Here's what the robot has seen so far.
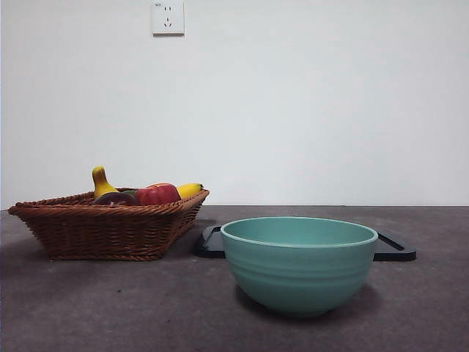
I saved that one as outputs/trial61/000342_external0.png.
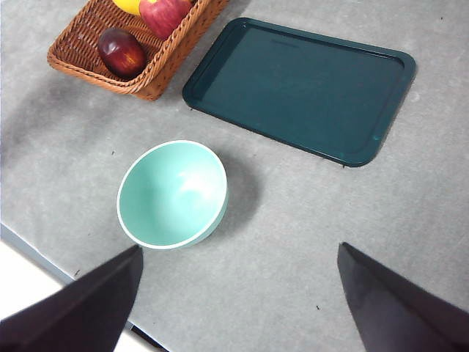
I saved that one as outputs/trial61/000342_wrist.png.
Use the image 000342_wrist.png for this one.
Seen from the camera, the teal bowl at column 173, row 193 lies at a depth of 15.7 inches.
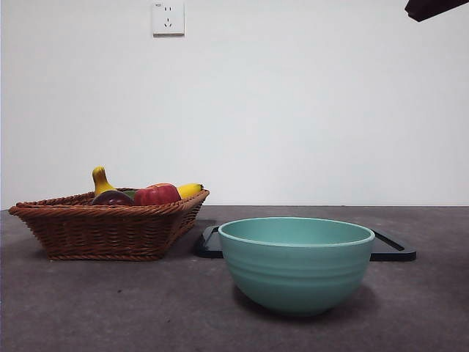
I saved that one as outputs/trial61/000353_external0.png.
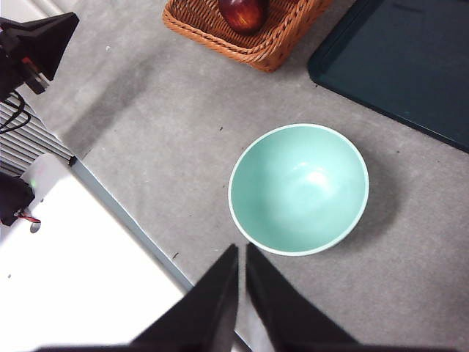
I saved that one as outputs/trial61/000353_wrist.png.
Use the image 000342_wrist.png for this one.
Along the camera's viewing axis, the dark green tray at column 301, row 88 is 16.5 inches out.
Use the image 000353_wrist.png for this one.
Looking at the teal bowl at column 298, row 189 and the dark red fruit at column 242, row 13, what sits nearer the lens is the teal bowl.
